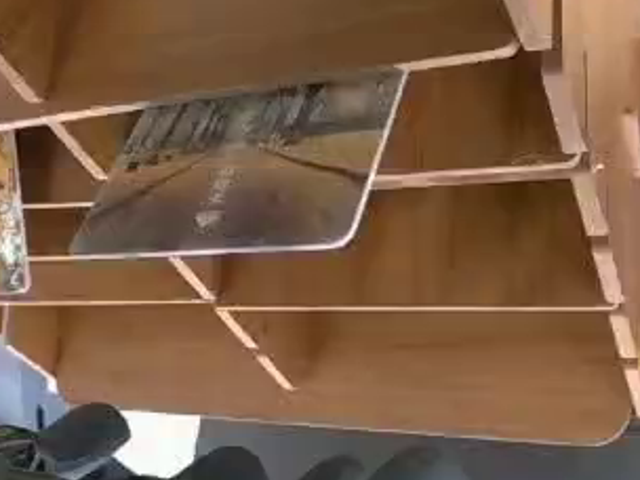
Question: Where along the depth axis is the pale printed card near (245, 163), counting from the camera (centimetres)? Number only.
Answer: 15.6

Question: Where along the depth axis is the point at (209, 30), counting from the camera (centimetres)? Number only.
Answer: 17.4

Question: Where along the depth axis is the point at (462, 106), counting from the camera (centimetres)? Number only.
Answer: 18.1

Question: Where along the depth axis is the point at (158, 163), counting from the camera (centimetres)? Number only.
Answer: 16.6

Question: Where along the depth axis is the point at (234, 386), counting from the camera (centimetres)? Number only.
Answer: 29.4

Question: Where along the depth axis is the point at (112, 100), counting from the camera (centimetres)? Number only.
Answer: 18.0

